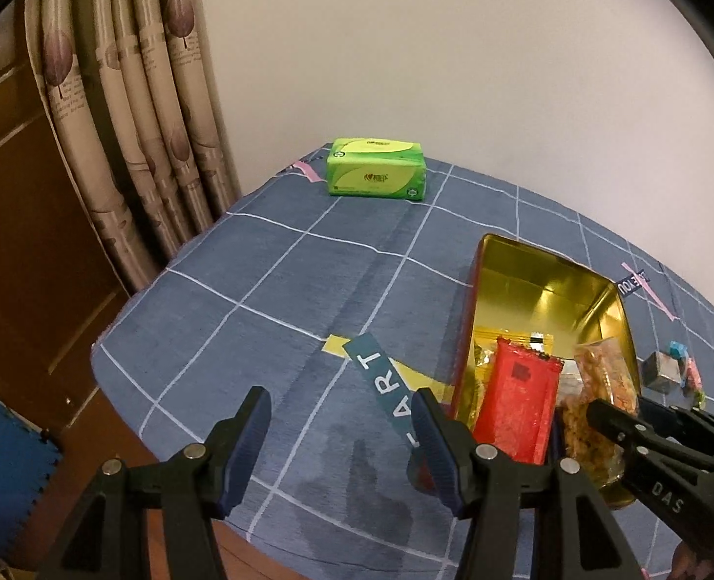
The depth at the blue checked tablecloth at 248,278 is 30.5 centimetres.
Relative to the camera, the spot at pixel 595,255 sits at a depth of 35.6 centimetres.
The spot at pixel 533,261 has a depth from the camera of 28.4 centimetres.
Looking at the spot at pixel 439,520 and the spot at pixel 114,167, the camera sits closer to the spot at pixel 439,520.
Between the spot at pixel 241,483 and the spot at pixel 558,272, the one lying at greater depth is the spot at pixel 558,272.
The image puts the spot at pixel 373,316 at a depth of 26.9 centimetres.
